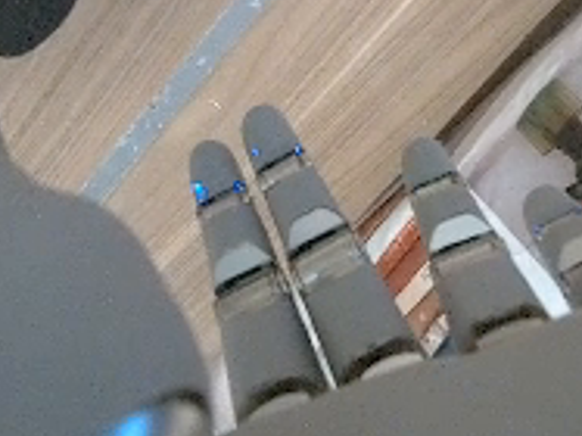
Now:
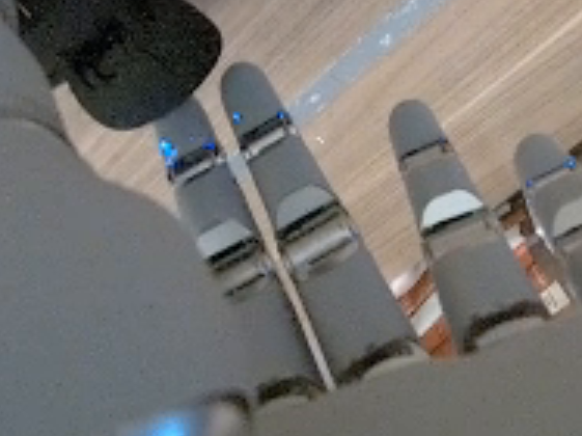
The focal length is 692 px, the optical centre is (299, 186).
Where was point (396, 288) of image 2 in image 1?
hidden
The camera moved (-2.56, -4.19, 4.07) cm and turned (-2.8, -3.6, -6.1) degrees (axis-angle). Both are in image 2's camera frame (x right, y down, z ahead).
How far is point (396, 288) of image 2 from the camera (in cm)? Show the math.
Same point in image 1: hidden, so can't triangulate
Depth ≈ 54.4 cm
